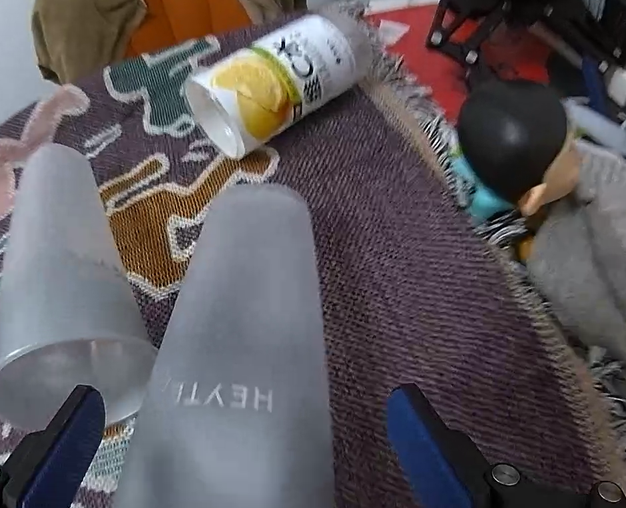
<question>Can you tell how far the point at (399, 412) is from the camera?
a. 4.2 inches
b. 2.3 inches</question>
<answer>a</answer>
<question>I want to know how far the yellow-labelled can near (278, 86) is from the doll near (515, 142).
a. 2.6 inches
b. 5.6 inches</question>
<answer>b</answer>
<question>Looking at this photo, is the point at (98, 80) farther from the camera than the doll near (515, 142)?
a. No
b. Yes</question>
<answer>b</answer>
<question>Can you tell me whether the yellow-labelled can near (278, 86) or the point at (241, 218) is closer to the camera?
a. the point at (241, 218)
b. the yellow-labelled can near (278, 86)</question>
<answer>a</answer>
